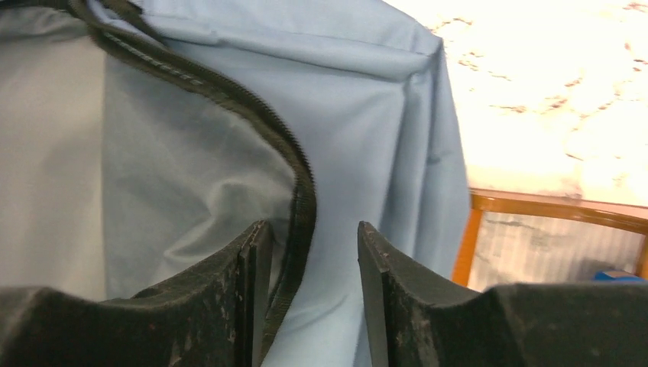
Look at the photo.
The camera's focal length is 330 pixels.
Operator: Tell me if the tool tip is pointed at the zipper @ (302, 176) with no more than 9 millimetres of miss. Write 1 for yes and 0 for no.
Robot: 0
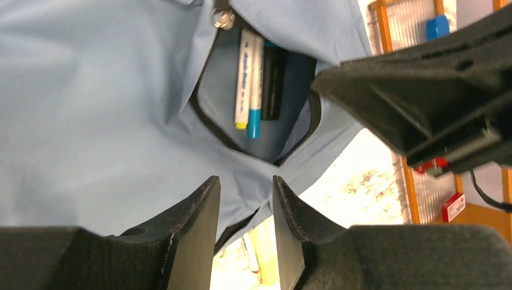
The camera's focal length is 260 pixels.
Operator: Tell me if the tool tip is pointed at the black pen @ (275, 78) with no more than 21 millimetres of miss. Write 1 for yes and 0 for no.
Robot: 0
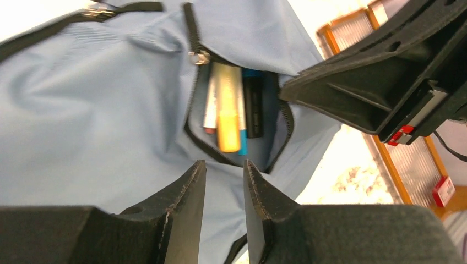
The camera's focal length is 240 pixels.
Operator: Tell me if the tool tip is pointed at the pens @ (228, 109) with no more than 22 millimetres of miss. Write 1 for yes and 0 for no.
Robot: 0
